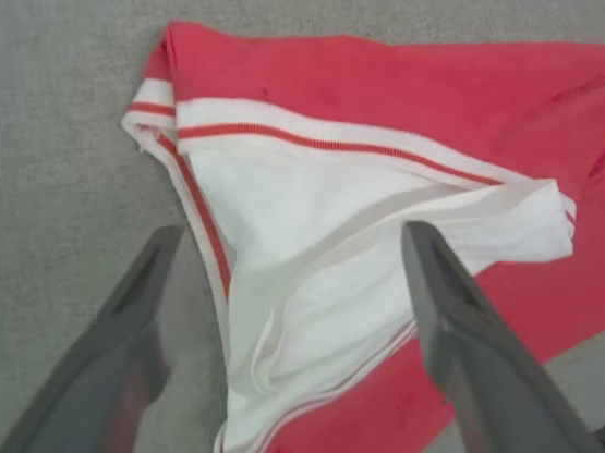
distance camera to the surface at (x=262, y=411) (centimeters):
22.1
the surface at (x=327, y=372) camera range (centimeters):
22.0
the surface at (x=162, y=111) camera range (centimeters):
21.5
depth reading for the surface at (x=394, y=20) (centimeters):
24.9
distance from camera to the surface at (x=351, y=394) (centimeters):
23.2
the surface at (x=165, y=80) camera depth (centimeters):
21.7
